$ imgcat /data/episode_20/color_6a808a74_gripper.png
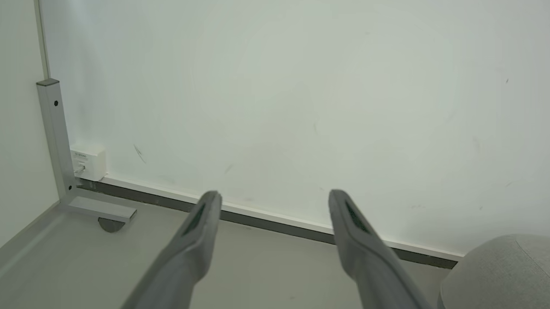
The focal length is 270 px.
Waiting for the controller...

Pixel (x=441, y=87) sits 64.3 cm from the camera.
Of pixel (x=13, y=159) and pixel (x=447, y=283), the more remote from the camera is pixel (x=447, y=283).
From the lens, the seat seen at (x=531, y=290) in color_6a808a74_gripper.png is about 44.1 cm away.
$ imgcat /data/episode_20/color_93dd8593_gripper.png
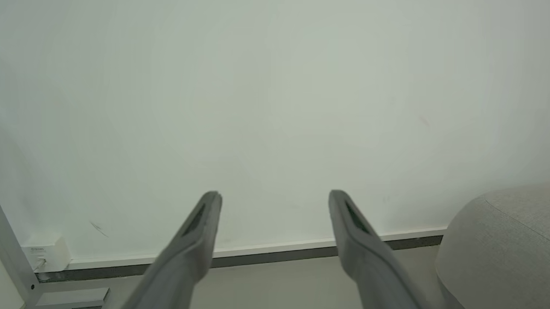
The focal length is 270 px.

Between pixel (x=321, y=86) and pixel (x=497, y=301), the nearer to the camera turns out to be pixel (x=497, y=301).
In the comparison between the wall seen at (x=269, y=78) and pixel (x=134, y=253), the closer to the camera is the wall seen at (x=269, y=78).
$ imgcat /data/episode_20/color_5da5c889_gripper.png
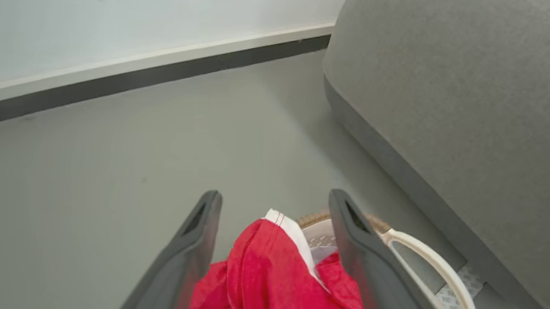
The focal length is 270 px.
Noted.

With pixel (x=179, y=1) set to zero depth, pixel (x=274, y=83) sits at 15.3 cm.
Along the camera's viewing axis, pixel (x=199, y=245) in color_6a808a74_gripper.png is 7.8 cm out.
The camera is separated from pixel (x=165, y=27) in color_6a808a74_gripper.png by 61.9 cm.
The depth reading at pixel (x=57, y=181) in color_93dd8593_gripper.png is 63.8 cm.
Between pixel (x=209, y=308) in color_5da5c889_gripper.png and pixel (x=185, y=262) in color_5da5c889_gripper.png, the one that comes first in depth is pixel (x=185, y=262) in color_5da5c889_gripper.png.
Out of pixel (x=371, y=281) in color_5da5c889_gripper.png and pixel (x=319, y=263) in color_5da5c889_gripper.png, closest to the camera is pixel (x=371, y=281) in color_5da5c889_gripper.png.
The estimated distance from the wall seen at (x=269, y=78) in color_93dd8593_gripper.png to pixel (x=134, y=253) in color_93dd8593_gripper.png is 61.5 cm.
